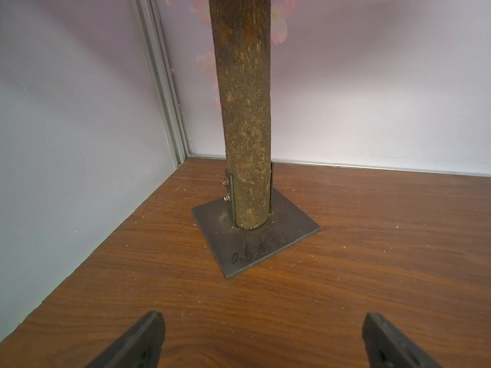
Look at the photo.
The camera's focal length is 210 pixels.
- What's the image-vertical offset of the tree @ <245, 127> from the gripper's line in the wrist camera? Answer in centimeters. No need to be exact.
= 5 up
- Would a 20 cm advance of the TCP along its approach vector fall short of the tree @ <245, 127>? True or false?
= false
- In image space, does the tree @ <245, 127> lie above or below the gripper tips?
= above
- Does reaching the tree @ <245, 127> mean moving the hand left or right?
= left
